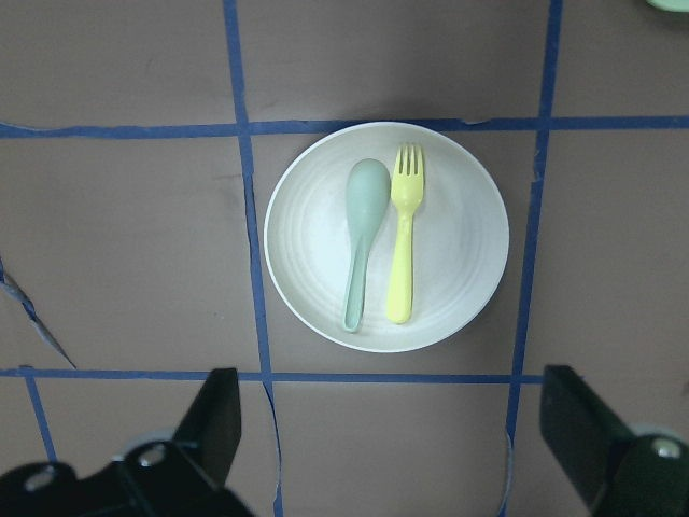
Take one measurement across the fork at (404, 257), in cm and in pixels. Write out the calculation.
Real size ≈ 15.5 cm
Edges: (402, 322), (409, 144)
Size in the image = √((409 - 402)² + (322 - 144)²) = 178 px
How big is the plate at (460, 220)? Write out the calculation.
Real size ≈ 19.9 cm
Edges: (264, 236), (508, 236)
Size in the image = 508 - 264 = 244 px
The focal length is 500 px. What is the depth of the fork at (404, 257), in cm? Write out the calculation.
Distance from the camera = focal length × real size / size in the image = 500 × 15.5 / 178 = 43.5 cm
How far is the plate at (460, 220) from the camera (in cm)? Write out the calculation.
Distance from the camera = focal length × real size / size in the image = 500 × 19.9 / 244 = 40.8 cm
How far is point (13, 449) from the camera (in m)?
0.538
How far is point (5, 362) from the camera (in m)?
0.498
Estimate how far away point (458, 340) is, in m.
0.472
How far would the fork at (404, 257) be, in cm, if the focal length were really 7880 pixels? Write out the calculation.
Distance from the camera = focal length × real size / size in the image = 7880 × 15.5 / 178 = 686.2 cm
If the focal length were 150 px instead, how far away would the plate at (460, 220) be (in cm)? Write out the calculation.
Distance from the camera = focal length × real size / size in the image = 150 × 19.9 / 244 = 12.2 cm
